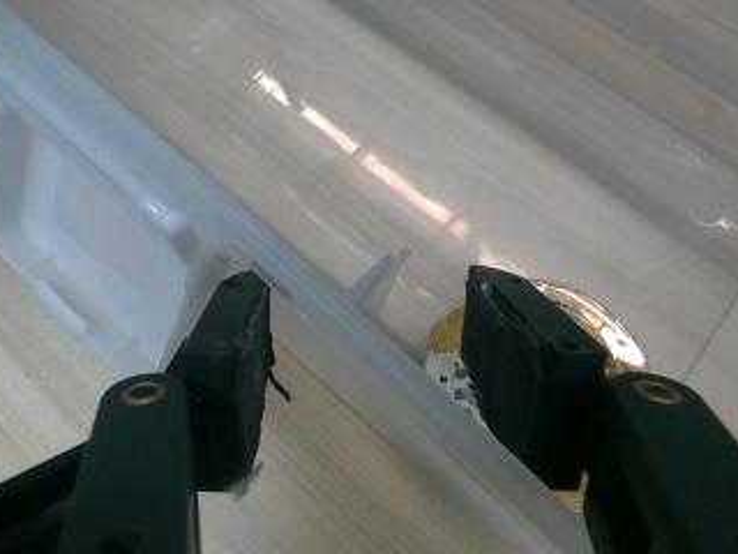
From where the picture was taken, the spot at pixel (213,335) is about 7.3 cm away.
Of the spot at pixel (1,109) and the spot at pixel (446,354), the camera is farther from the spot at pixel (446,354).
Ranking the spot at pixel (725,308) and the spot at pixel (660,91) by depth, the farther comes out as the spot at pixel (660,91).
